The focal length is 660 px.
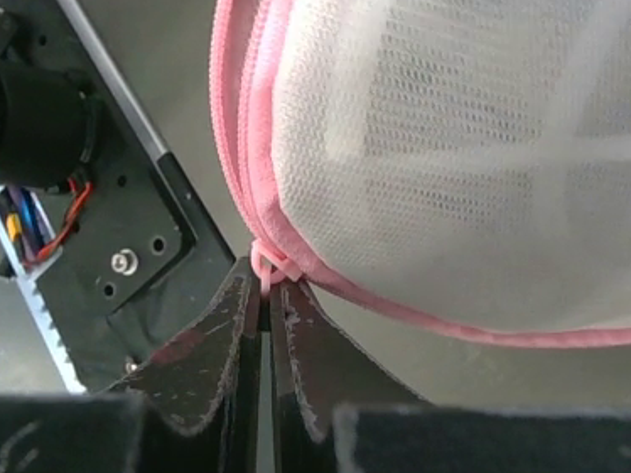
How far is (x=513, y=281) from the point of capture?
12.0cm

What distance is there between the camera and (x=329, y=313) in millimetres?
297

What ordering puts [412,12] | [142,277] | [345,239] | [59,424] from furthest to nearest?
[142,277]
[345,239]
[412,12]
[59,424]

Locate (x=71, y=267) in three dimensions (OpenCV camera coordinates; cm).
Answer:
(-13.2, 1.7, 35.6)

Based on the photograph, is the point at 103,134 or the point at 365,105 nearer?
the point at 365,105

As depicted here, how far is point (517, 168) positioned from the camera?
100mm

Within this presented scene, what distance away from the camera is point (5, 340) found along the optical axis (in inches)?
15.21

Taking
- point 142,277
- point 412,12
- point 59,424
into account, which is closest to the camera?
point 59,424

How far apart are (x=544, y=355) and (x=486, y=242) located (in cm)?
16.3

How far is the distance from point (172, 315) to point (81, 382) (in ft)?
0.235

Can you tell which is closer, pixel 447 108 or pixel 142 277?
pixel 447 108

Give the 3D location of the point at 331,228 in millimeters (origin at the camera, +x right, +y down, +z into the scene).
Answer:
(2, -1, 106)

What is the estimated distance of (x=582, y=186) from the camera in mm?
105

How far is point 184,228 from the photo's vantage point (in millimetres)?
322

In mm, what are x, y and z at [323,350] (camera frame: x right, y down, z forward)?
(1, 16, 93)

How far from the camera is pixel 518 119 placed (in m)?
0.094

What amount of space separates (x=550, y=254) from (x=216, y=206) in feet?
0.732

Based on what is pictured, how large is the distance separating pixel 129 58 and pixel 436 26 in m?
0.291

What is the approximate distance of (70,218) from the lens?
1.137ft

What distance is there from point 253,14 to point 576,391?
0.683ft

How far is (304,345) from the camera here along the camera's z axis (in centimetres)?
9.5

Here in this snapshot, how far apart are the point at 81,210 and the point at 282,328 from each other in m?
0.275

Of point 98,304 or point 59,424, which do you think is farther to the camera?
point 98,304
